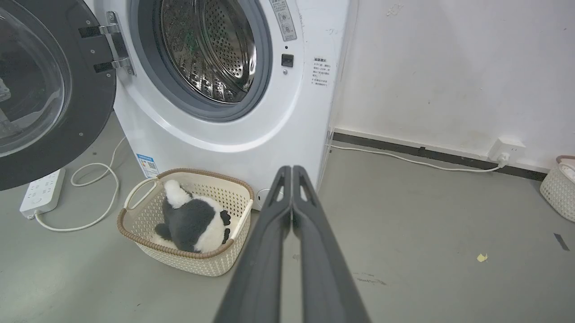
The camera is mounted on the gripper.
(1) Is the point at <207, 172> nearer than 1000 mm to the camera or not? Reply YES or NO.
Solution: YES.
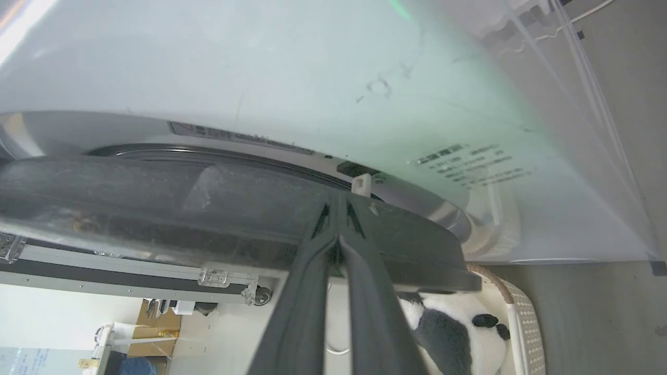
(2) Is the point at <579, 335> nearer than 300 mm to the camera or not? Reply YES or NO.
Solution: NO.
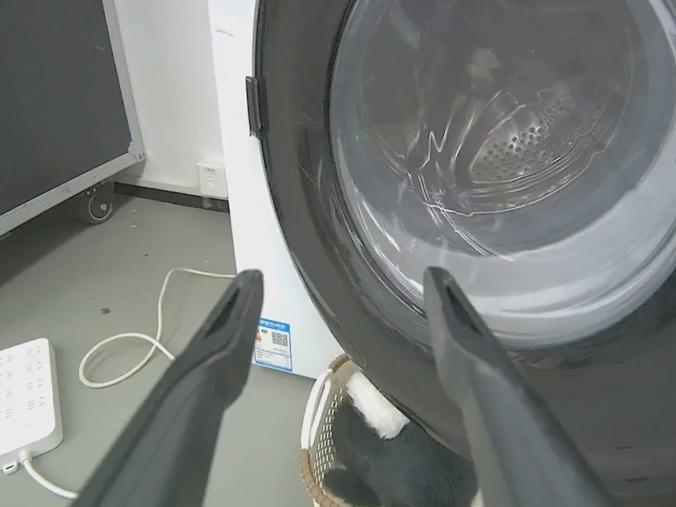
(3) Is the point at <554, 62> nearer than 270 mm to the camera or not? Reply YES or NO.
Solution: NO.
